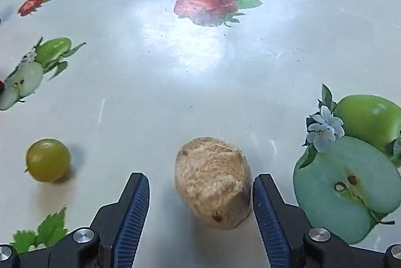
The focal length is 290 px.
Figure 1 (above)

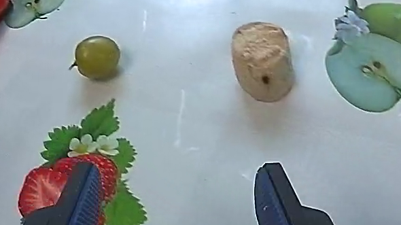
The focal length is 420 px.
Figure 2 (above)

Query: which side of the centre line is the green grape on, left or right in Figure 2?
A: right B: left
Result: B
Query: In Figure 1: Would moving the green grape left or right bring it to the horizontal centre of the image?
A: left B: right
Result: B
